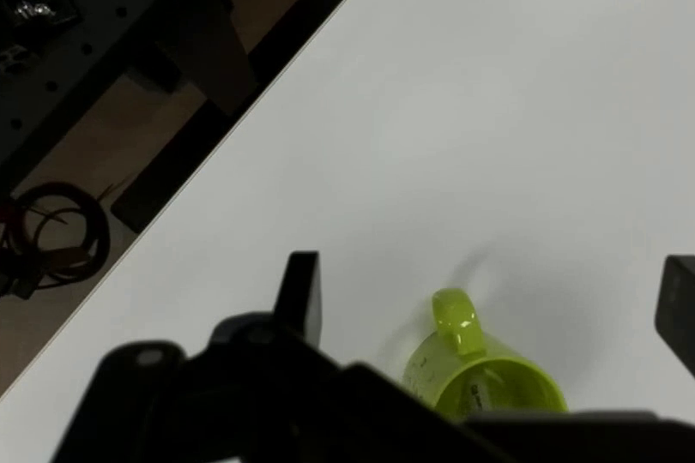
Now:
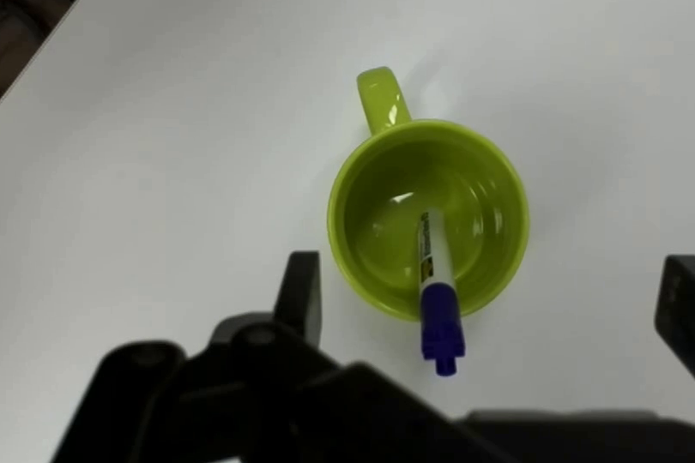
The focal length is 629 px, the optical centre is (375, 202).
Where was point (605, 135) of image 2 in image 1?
[606, 320]
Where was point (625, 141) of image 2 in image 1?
[620, 325]
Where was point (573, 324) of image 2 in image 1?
out of view
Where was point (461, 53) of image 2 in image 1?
[503, 247]
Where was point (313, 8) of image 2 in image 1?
[389, 201]
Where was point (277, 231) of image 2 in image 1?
hidden
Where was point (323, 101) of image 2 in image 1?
[392, 279]
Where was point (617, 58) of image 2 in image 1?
[620, 260]
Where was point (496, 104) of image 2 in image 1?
[527, 290]
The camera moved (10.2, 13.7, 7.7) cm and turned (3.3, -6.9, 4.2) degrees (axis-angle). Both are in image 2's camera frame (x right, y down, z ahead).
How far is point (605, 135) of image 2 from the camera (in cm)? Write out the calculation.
In image 1: (606, 320)
Lens distortion: small
Corrected for the turn = (606, 320) rotated by (-3.3, 6.9, -4.2) degrees = (710, 344)
Shift in y = 344 − 135 = 209 px
Pixels from centre = 344 − 202 = 142 px
Depth = (focal length × move down − pixels from centre × move ahead) ÷ shift = (629 × 13.7 − 142 × 7.7) ÷ 209 = (8617.3 − 1093.4) ÷ 209 = 7523.9 ÷ 209 = 36.0 cm
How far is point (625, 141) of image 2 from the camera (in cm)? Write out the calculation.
In image 1: (620, 325)
Lens distortion: small
Corrected for the turn = (620, 325) rotated by (-3.3, 6.9, -4.2) degrees = (726, 349)
Shift in y = 349 − 141 = 208 px
Pixels from centre = 349 − 202 = 147 px
Depth = (focal length × move down − pixels from centre × move ahead) ÷ shift = (629 × 13.7 − 147 × 7.7) ÷ 208 = (8617.3 − 1131.9) ÷ 208 = 7485.4 ÷ 208 = 36.0 cm
